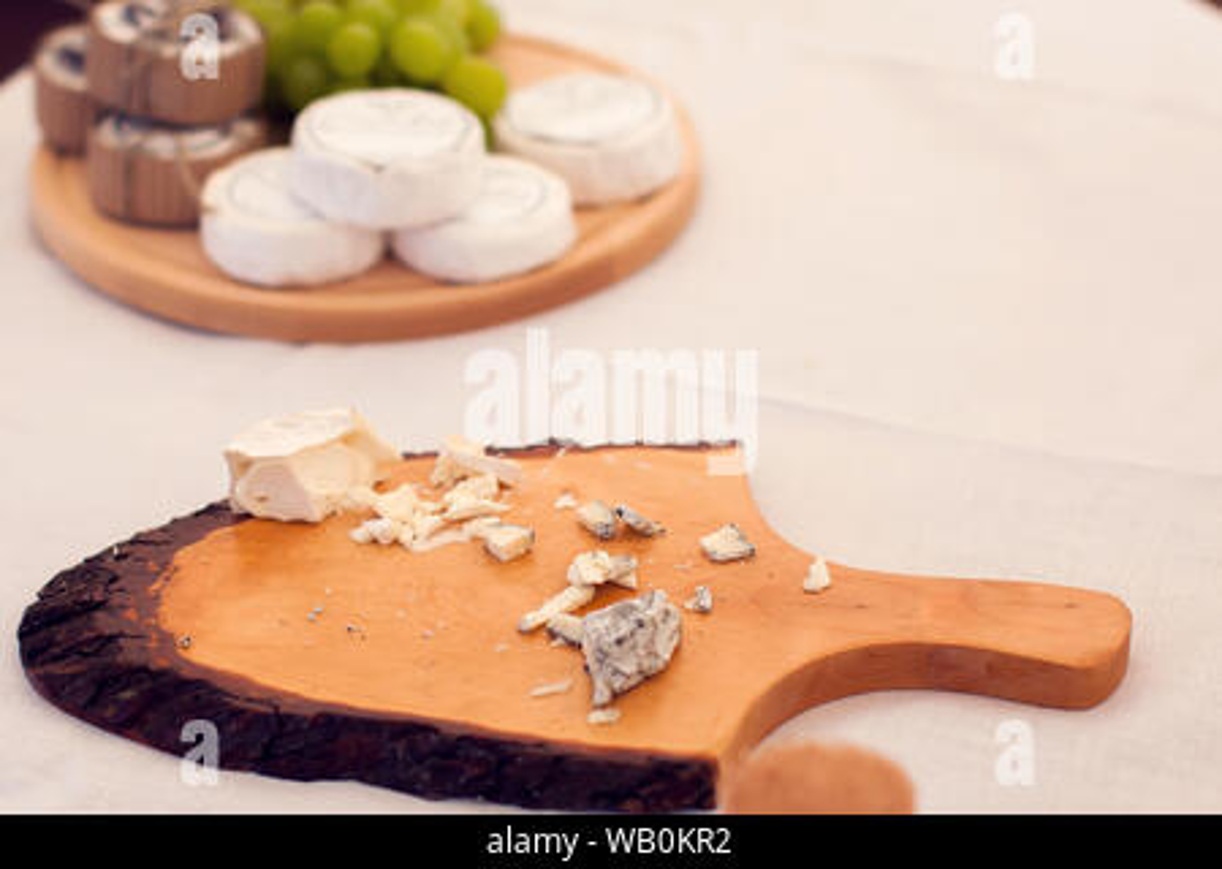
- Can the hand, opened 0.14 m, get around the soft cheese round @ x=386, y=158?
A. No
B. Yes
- B
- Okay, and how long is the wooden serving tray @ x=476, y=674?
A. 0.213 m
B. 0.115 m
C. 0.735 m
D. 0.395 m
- D
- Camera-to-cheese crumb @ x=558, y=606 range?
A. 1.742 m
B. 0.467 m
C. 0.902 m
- C
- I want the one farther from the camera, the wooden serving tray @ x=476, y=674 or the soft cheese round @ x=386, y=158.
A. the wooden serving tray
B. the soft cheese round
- B
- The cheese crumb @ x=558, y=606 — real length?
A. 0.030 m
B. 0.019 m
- A
